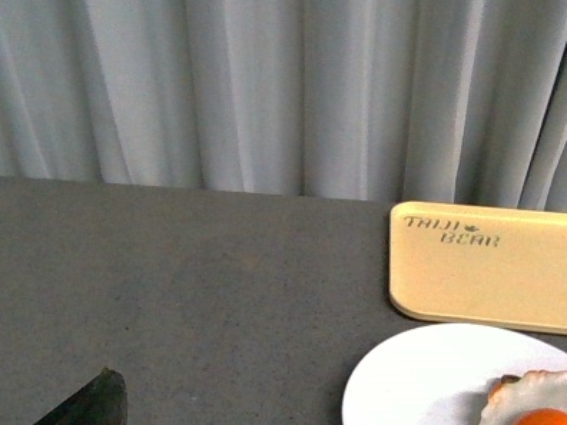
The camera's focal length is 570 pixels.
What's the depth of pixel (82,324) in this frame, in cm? 50.8cm
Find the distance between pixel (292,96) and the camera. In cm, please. 70.4cm
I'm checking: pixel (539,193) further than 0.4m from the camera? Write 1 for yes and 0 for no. 1
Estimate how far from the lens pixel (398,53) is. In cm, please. 66.6cm
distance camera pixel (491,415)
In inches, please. 14.6in
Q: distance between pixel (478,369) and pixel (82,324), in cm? 34.2cm
